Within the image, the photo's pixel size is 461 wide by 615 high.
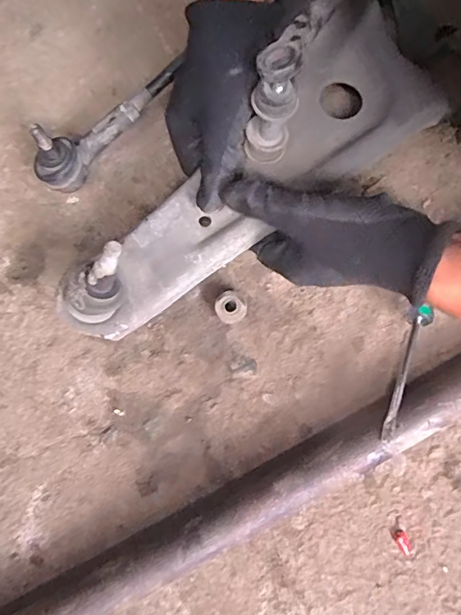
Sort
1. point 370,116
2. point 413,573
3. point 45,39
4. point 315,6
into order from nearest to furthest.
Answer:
1. point 315,6
2. point 413,573
3. point 370,116
4. point 45,39

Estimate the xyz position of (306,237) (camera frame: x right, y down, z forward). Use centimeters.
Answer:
(4.9, -4.6, 30.4)

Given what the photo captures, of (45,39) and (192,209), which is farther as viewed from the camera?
(45,39)

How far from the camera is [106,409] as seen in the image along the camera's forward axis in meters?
0.377

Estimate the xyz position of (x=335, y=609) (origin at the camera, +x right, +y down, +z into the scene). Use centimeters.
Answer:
(7.7, 22.0, 34.0)

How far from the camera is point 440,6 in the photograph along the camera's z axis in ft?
1.245

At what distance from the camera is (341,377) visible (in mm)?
385

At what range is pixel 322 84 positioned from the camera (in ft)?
1.338

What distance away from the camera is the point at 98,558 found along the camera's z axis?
13.60 inches

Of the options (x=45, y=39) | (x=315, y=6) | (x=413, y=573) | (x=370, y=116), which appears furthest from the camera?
(x=45, y=39)

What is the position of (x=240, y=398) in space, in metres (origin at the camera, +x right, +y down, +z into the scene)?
(0.008, 0.075, 0.382)

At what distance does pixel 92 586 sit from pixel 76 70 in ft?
1.431

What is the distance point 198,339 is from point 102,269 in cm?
11.5

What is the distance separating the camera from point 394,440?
33.9 cm

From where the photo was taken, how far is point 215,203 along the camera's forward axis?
345mm

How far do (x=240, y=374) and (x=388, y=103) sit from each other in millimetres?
258

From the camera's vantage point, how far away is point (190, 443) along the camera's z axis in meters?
0.372

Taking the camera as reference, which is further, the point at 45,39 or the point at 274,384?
the point at 45,39

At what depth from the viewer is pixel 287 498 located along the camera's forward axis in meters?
0.329

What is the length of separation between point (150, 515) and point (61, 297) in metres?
0.177

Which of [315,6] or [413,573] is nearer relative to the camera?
[315,6]

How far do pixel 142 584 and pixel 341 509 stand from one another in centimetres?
15.4

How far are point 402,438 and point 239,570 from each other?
0.156 m
